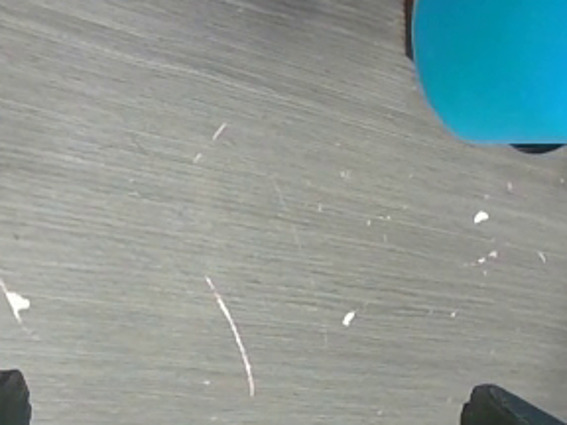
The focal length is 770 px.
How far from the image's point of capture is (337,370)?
45.5cm

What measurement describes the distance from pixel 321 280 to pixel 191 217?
8.9cm

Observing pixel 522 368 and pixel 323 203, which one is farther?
pixel 522 368

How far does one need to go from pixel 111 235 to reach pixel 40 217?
0.04 meters

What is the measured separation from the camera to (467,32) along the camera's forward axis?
268 mm

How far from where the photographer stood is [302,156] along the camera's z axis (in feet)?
1.36

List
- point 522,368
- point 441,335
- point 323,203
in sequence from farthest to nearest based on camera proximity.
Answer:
1. point 522,368
2. point 441,335
3. point 323,203

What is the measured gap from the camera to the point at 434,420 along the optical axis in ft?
1.65

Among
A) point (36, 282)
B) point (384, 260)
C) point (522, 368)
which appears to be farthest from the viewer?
point (522, 368)

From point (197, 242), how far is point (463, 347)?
20.5 cm

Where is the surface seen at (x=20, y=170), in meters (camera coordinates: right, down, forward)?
(-0.118, -0.019, 0.347)

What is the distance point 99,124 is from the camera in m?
0.36

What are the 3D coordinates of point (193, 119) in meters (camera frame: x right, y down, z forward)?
(-0.044, -0.045, 0.381)

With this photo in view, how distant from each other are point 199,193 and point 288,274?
7.1cm

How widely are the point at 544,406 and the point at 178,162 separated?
33.6cm

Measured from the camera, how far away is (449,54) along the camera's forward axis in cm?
27.7

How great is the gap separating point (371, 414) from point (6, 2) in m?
0.31

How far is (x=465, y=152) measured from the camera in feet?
1.53

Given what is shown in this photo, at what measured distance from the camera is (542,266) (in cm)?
51.8

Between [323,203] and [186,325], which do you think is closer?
[186,325]

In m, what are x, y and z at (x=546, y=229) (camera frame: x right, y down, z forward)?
(0.172, 0.012, 0.512)

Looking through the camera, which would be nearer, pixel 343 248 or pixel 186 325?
pixel 186 325

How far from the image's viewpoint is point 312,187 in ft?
1.38
